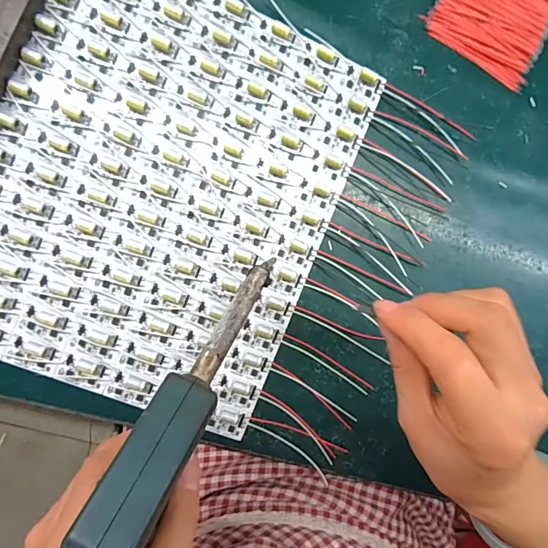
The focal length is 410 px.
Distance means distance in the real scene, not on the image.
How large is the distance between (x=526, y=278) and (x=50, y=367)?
0.365 meters

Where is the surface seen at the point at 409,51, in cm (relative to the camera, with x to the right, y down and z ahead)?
(10.2, -16.6, 31.2)

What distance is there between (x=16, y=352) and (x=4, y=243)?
74 millimetres

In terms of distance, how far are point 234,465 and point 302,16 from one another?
0.365m

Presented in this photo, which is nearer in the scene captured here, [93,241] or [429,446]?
[429,446]

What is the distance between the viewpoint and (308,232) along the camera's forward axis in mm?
307

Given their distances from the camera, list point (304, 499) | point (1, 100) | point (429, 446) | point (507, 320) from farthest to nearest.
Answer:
point (304, 499) → point (1, 100) → point (429, 446) → point (507, 320)

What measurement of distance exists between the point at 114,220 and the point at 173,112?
85mm

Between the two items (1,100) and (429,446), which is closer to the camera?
(429,446)

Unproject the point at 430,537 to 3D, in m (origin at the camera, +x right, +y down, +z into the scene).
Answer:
(0.154, 0.258, 0.386)

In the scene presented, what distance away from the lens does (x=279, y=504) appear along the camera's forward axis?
1.121 feet

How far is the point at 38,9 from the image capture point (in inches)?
11.06

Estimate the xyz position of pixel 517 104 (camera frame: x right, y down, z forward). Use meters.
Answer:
(0.191, -0.131, 0.320)

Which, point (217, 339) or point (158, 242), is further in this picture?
point (158, 242)

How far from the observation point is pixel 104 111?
0.290 meters

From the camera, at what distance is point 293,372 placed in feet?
1.007

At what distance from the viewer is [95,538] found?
0.510ft

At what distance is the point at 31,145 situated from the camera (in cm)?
28.6

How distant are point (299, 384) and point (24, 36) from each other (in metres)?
0.298

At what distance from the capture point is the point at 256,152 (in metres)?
0.301

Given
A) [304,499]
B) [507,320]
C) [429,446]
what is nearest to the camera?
[507,320]

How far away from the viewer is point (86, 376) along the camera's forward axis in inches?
11.51

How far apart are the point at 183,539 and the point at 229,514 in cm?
14.2
